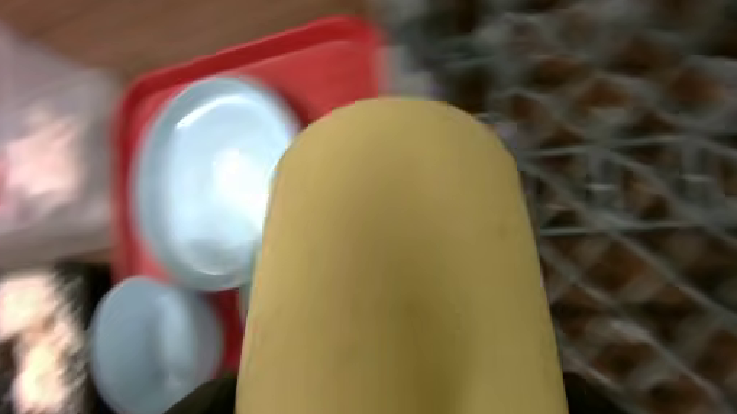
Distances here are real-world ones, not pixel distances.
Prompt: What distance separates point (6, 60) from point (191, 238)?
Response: 211 mm

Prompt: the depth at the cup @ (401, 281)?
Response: 73 mm

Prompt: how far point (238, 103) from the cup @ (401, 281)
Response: 384 mm

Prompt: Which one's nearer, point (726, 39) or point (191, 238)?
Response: Point (726, 39)

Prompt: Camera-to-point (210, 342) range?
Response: 403 mm

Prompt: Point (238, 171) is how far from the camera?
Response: 425 mm

